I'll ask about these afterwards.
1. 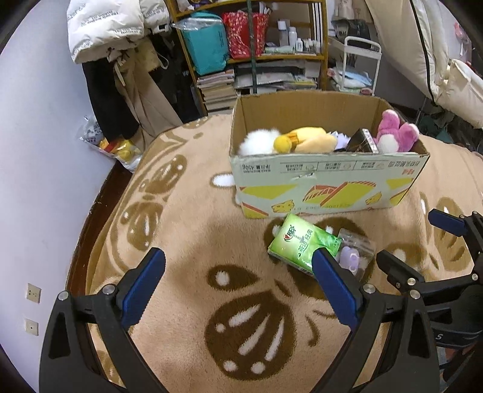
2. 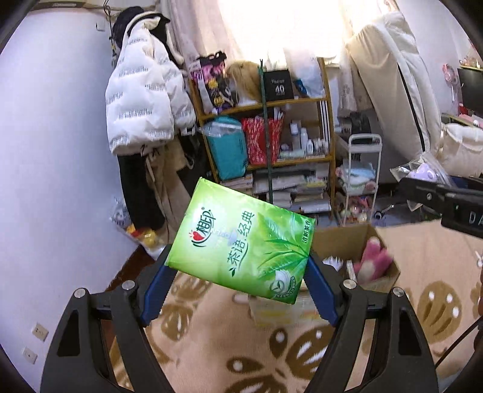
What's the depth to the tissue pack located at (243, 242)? Approx. 3.6 inches.
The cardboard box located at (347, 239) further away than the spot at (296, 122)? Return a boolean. False
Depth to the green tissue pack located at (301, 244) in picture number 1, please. Approx. 7.6 inches.
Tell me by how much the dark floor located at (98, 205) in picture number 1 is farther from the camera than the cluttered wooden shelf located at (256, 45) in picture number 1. Approx. 9.6 inches.
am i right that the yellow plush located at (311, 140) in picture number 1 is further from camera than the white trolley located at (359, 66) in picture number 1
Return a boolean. False
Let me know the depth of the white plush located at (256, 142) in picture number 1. Approx. 6.9 inches.
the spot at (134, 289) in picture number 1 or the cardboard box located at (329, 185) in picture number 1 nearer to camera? The spot at (134, 289) in picture number 1.
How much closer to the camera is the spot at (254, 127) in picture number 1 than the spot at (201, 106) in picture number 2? 23.4 inches.
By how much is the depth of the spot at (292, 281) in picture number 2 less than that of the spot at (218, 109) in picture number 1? 33.8 inches.
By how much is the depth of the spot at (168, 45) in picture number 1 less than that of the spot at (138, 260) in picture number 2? 14.9 inches.
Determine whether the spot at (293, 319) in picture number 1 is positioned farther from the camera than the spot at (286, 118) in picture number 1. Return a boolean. False
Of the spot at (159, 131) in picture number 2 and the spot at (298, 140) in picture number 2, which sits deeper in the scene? The spot at (298, 140) in picture number 2.
